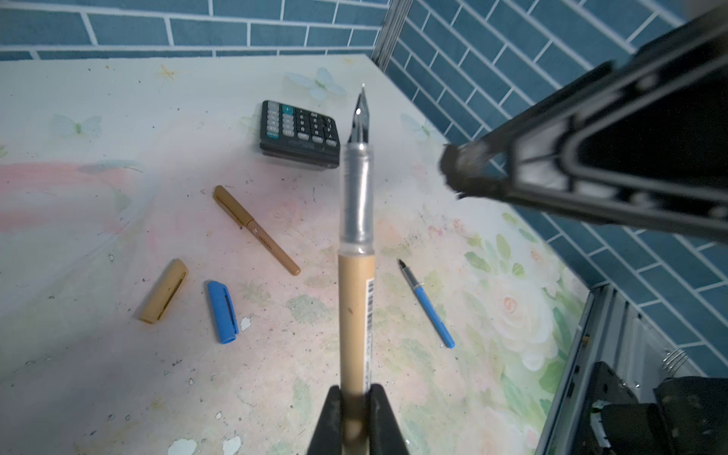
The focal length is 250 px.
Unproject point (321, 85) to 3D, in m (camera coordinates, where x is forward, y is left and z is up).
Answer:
(0.505, 0.066, 0.302)

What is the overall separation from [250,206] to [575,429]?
0.50 metres

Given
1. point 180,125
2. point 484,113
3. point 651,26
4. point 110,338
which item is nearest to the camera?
point 110,338

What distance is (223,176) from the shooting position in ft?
1.08

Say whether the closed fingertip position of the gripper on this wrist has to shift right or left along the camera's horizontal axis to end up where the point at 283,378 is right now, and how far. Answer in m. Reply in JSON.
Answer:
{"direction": "left", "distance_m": 0.067}

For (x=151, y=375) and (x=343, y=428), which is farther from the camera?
(x=151, y=375)

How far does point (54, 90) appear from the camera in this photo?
0.993ft

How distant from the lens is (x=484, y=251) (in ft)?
1.45

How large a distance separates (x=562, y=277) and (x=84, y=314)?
0.69 metres

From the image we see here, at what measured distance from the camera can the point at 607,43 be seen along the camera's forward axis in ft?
1.34

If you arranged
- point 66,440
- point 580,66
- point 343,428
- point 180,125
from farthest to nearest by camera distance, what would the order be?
point 580,66
point 180,125
point 66,440
point 343,428

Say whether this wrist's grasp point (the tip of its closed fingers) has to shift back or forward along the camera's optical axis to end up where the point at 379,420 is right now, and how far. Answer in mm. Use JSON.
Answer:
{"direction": "back", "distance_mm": 20}

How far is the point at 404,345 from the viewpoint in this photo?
306mm

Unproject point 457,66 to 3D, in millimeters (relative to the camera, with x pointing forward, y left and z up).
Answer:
(573, -231, 382)

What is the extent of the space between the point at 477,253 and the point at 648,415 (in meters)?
0.26

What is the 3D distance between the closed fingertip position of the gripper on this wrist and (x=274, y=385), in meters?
0.18

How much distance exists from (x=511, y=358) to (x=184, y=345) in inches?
15.67

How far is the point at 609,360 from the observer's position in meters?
0.42

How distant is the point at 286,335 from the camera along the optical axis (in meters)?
0.27

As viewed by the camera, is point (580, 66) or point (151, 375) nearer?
point (151, 375)

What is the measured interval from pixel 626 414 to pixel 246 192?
1.780 feet

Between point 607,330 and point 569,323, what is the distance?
0.309 feet

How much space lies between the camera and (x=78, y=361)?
0.20 meters

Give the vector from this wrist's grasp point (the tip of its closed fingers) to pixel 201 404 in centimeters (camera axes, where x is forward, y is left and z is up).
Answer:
(12.2, 12.9, -7.2)

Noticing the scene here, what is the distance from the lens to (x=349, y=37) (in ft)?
1.92

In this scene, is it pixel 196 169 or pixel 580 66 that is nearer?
pixel 196 169

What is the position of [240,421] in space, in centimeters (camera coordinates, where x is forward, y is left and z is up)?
(22.0, 9.7, -13.9)
